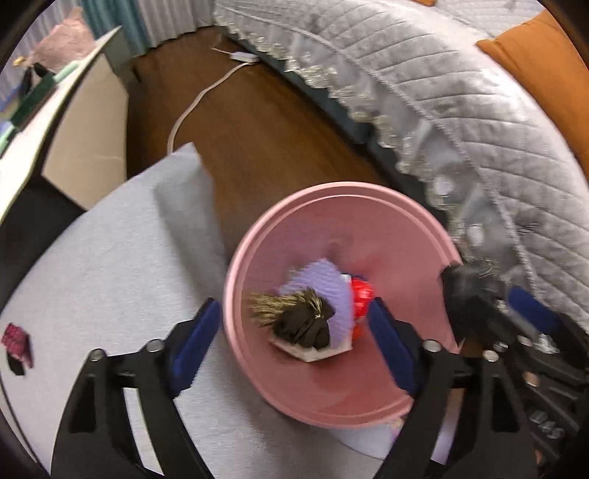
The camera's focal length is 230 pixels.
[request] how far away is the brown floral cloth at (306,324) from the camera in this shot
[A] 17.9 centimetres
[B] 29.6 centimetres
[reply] [B]
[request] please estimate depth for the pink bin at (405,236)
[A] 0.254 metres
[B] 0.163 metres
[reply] [A]
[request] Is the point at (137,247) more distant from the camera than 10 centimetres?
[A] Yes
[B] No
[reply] [A]
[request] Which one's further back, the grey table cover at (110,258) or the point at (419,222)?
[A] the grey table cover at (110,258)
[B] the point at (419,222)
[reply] [B]
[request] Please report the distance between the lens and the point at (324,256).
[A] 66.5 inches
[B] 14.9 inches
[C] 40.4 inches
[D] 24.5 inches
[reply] [B]
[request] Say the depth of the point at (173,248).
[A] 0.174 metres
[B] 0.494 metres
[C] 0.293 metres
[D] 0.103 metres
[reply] [A]
